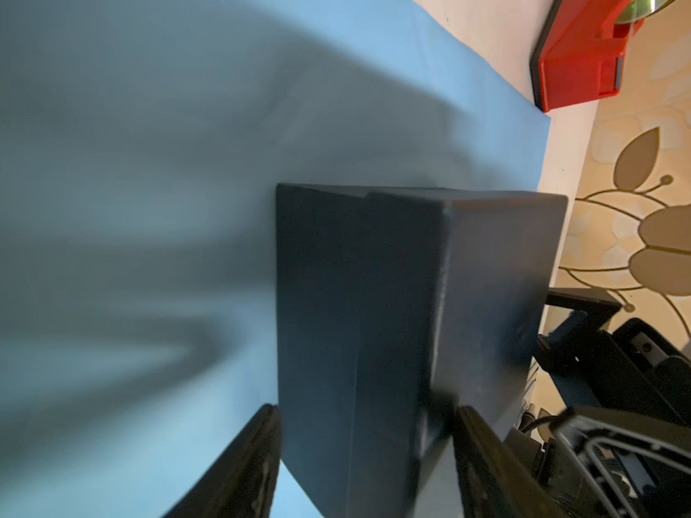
Out of the point at x=423, y=205 and the red tape dispenser located at x=578, y=58, the one further from the camera is the red tape dispenser located at x=578, y=58.
The box located at x=359, y=292 lies at a distance from the point at x=673, y=318 of about 73.7 centimeters.
The camera is separated from the box located at x=359, y=292 by 8.8 centimeters.
